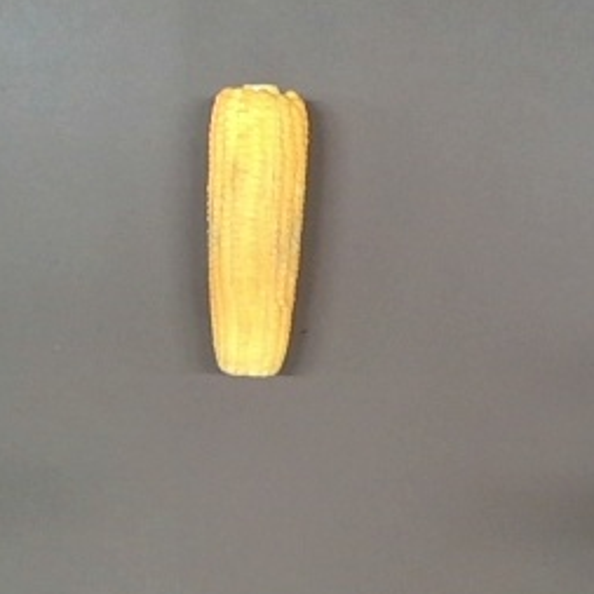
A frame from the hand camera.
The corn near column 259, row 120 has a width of 2 inches.
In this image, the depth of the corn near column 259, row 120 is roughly 18 inches.
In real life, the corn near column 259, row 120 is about 6 inches long.
